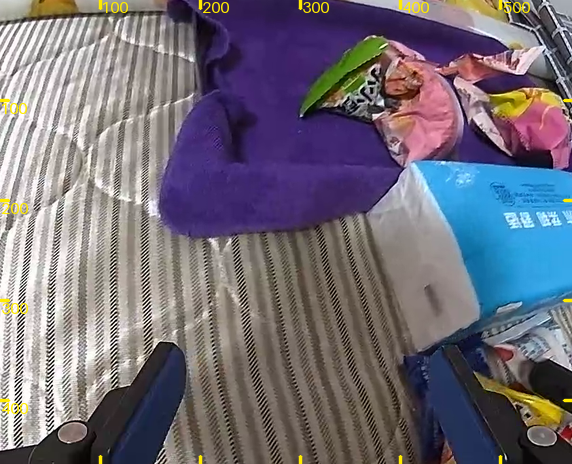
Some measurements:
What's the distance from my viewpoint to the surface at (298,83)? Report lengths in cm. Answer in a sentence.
I'd say 29.6 cm.

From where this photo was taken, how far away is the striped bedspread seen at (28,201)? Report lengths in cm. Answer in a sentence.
It's 19.9 cm away.

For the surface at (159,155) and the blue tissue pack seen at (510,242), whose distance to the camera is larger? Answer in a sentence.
The surface at (159,155) is more distant.

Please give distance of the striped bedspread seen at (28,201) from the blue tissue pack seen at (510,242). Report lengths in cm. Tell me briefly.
Around 25.3 cm.

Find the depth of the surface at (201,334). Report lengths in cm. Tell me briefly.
18.7 cm from the camera.

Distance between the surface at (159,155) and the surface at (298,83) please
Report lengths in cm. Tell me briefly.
Estimated: 12.0 cm.

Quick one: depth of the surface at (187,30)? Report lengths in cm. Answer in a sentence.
That's 31.3 cm.

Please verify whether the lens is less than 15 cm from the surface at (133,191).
no

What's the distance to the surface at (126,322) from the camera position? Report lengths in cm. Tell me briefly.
Looks like 18.1 cm.

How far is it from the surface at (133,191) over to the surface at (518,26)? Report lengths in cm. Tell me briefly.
Straight line: 53.7 cm.

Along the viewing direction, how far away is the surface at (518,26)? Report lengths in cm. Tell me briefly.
Somewhere near 46.2 cm.

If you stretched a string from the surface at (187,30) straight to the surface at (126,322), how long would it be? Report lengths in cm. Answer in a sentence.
They're about 24.7 cm apart.

